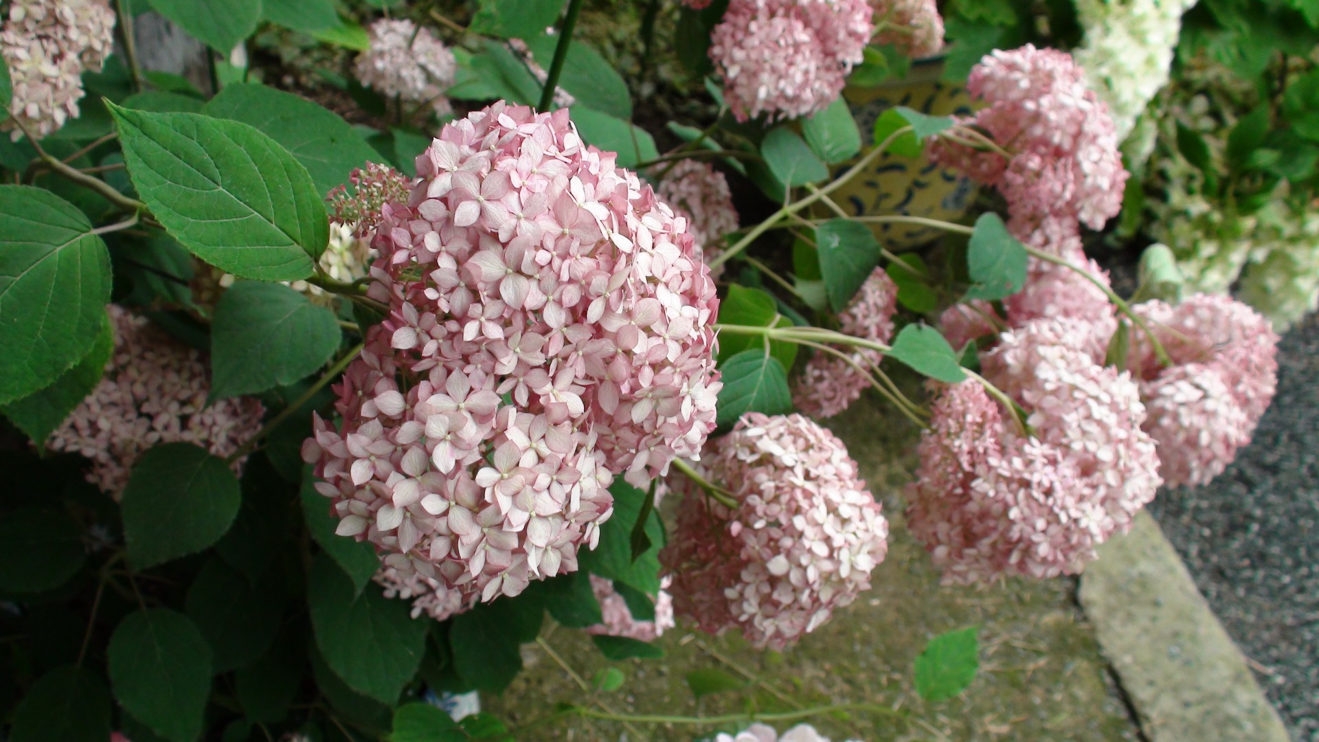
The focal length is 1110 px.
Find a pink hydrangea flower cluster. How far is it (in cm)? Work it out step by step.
Location: (517, 356)
Edges: (442, 582), (589, 147)
Size in pixels = sqrt((589 - 442)^2 + (582 - 147)^2) = 459 px
Real size: about 17.2 cm
Depth = focal length * real size / size in pixels = 1110 * 17.2 / 459 = 41.6 cm
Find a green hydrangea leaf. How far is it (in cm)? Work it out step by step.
Location: (226, 193)
Edges: (107, 103), (318, 256)
Size in pixels = sqrt((318 - 107)^2 + (256 - 103)^2) = 261 px
Real size: about 9.9 cm
Depth = focal length * real size / size in pixels = 1110 * 9.9 / 261 = 42.1 cm
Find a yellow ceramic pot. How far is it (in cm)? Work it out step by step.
Location: (907, 172)
Edges: (900, 249), (914, 62)
Size in pixels = sqrt((914 - 900)^2 + (249 - 62)^2) = 188 px
Real size: about 20.9 cm
Depth = focal length * real size / size in pixels = 1110 * 20.9 / 188 = 123.4 cm
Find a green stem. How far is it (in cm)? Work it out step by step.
Location: (808, 198)
Edges: (709, 264), (910, 130)
Size in pixels = sqrt((910 - 709)^2 + (264 - 130)^2) = 242 px
Real size: about 15.9 cm
Depth = focal length * real size / size in pixels = 1110 * 15.9 / 242 = 72.9 cm
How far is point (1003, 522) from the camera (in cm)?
61.9
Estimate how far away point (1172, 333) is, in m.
0.784
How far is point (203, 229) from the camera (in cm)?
41.5
